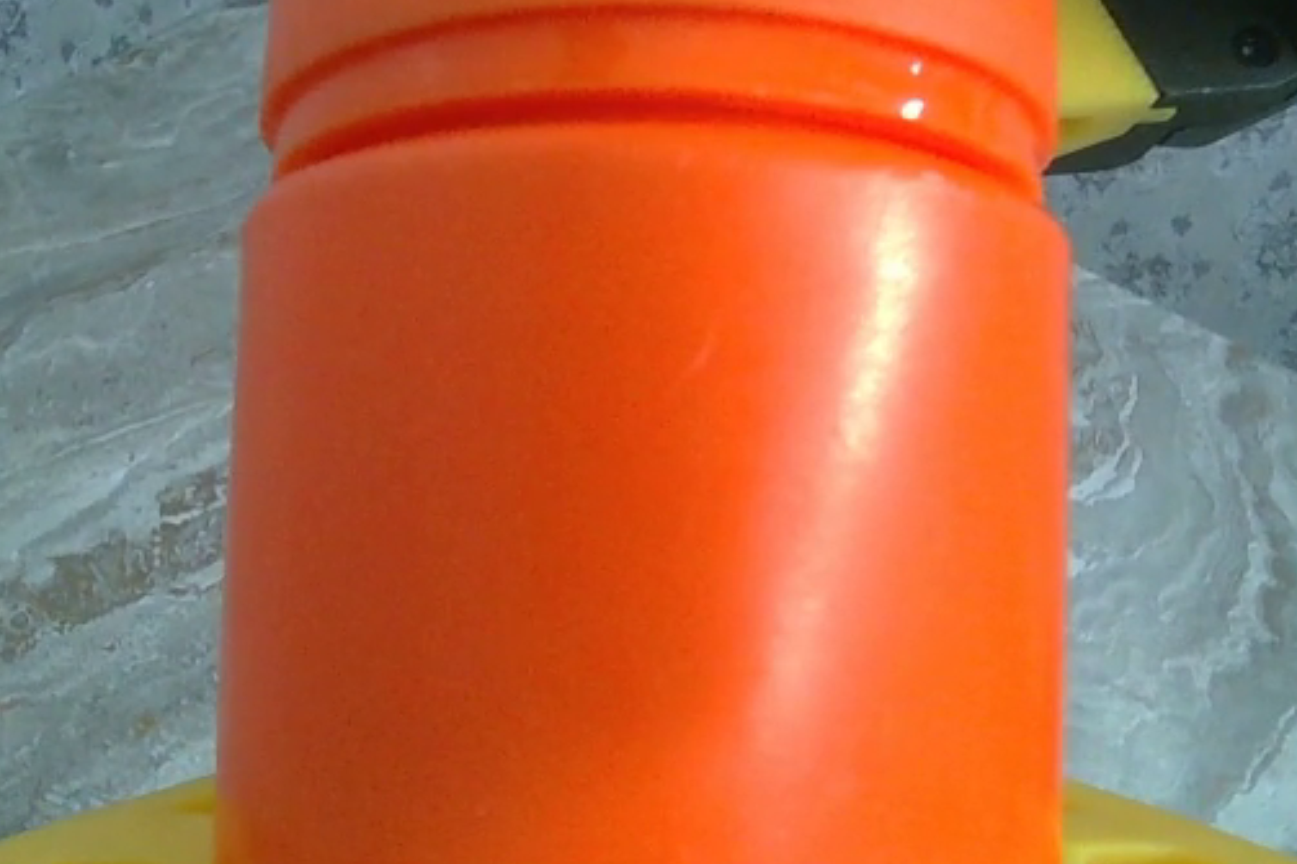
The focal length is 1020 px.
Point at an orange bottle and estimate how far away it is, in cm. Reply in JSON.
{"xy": [643, 658], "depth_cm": 4.7}
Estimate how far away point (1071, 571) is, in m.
0.419
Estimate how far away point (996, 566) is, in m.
0.054
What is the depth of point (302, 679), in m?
0.053
